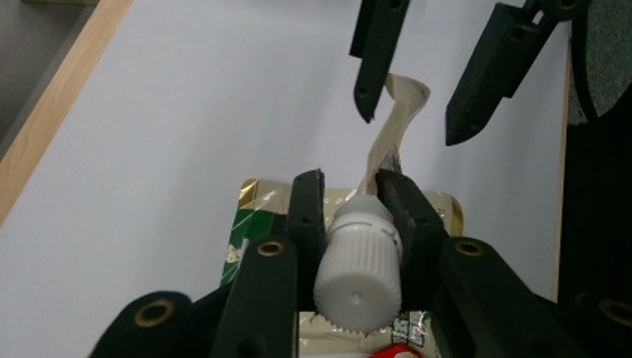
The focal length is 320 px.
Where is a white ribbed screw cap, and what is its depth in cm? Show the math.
Position in the image: (356, 287)
Edge pixels: (321, 264), (398, 264)
Size in pixels = 398 − 321 = 77 px
Actual size ≈ 1.8 cm
Depth = focal length × actual size ÷ size in pixels = 320 × 1.8 ÷ 77 = 7.5 cm
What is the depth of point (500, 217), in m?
0.241
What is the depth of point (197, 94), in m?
0.342
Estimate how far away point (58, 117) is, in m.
0.402
